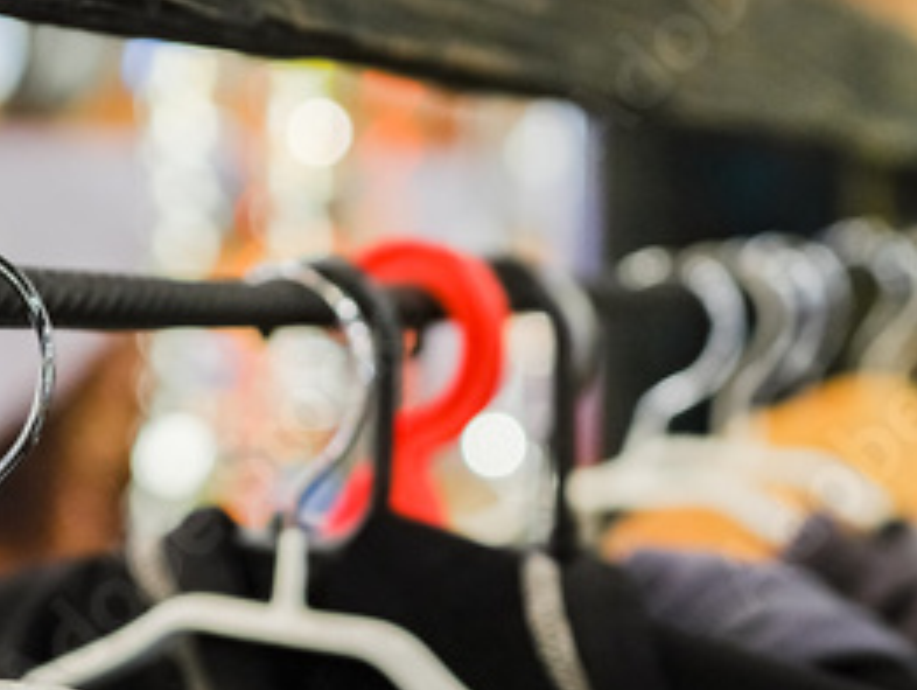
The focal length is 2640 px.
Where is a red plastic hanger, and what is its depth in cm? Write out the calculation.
Location: (460, 394)
Opposite edges: (407, 516), (460, 253)
Span in the image = √((460 - 407)² + (516 - 253)²) = 268 px
Real span ≈ 9.4 cm
Depth = focal length × real span / span in the image = 2640 × 9.4 / 268 = 92.6 cm
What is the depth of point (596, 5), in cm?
112.3
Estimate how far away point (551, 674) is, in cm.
85.8
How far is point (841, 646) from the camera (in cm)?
93.3
